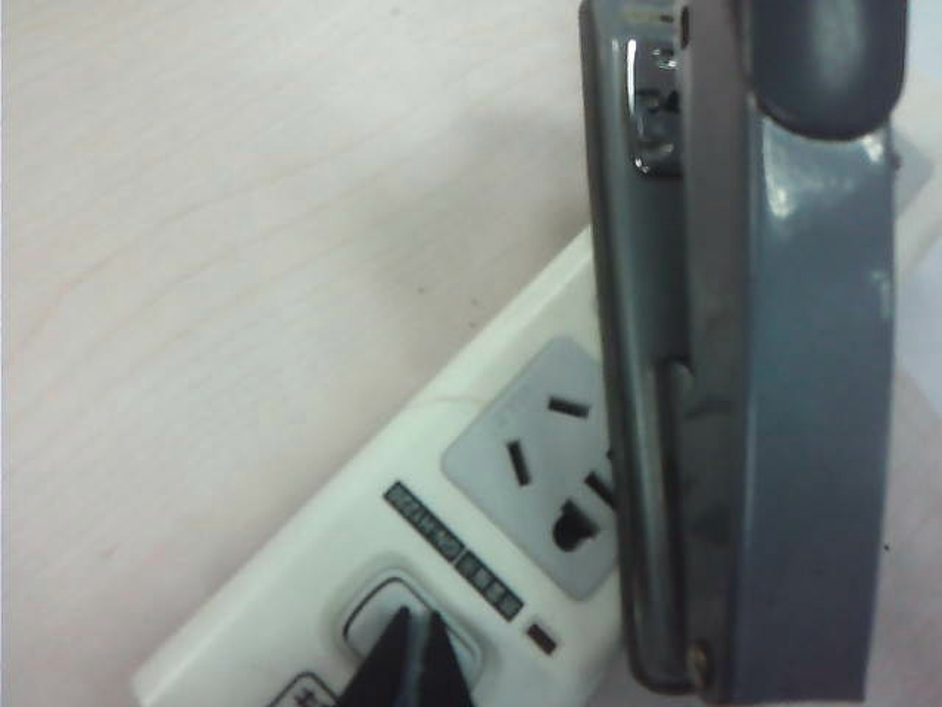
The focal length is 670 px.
**Which of the power strip located at x=368, y=545 and the stapler located at x=752, y=339 sits nearer to my fingertips?**
the power strip

